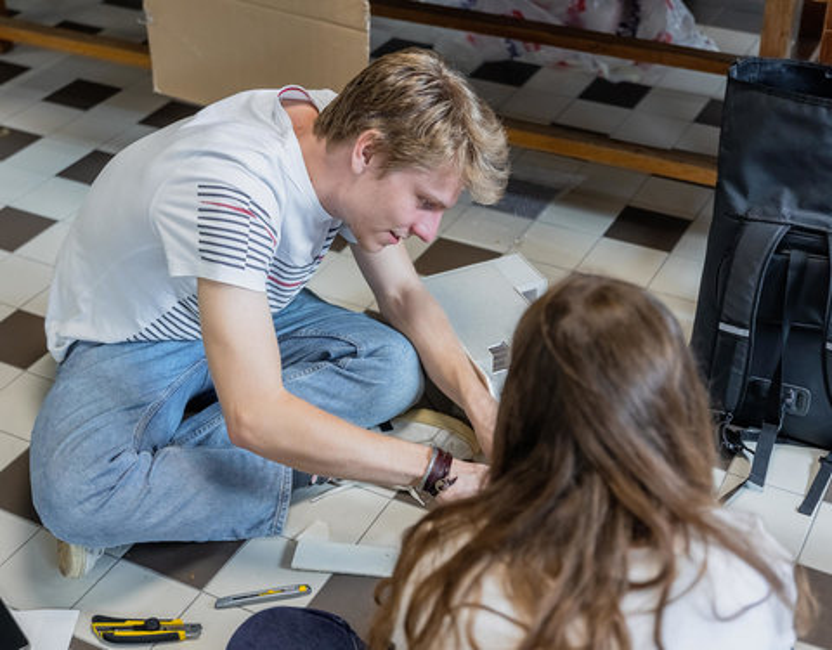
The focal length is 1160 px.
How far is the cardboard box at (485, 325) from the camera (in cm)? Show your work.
Endpoints: (422, 277), (499, 398)
Real size ≈ 27.1 cm
Apparent size = √((499 − 422)² + (398 − 277)²) = 143 px
Distance = focal length × real size ÷ apparent size = 1160 × 27.1 ÷ 143 = 219.8 cm
